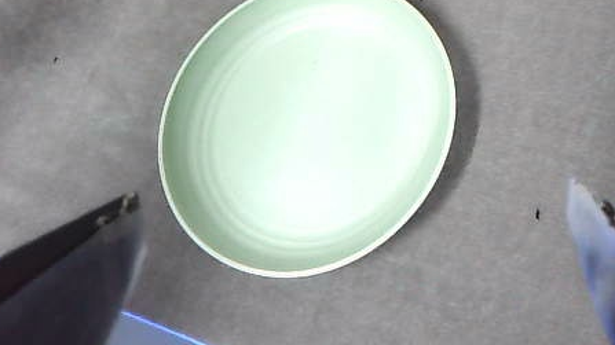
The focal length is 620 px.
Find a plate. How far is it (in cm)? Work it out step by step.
Position in the image: (307, 127)
Opposite edges: (193, 240), (420, 13)
Apparent size = √((420 − 193)² + (240 − 13)²) = 321 px
Physical size ≈ 19.8 cm
Depth = focal length × physical size / apparent size = 620 × 19.8 / 321 = 38.2 cm
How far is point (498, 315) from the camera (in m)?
0.338
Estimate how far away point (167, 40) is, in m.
0.476
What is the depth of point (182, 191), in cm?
39.9
